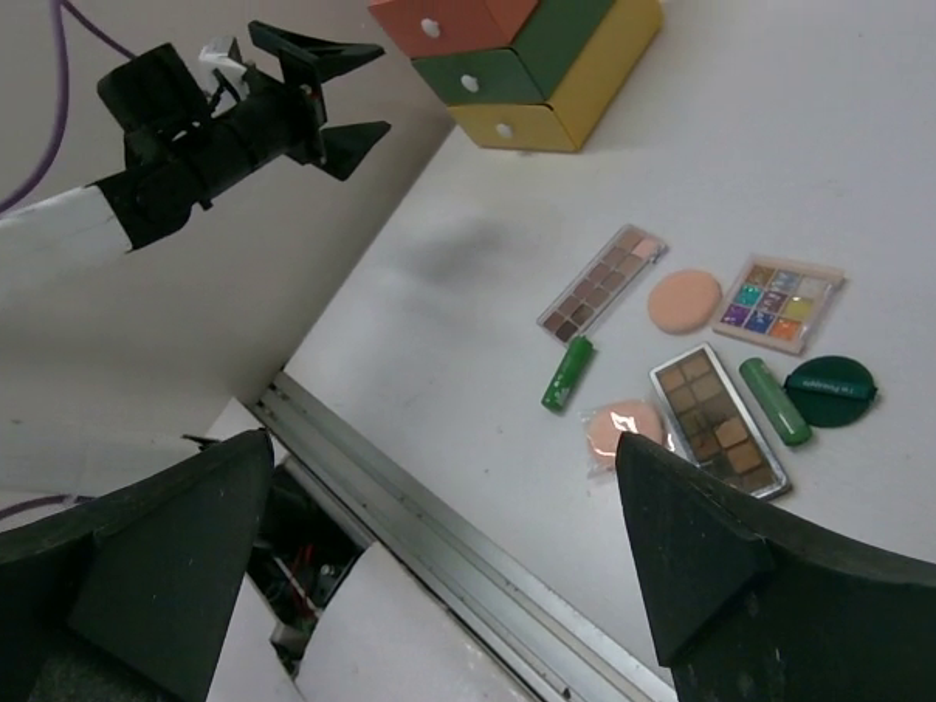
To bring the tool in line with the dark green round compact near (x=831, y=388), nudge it right.
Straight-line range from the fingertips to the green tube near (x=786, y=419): 33.4 centimetres.
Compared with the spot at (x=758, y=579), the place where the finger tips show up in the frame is higher.
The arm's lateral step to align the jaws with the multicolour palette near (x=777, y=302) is 23.8 centimetres right.
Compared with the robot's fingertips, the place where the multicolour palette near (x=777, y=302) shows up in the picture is higher.
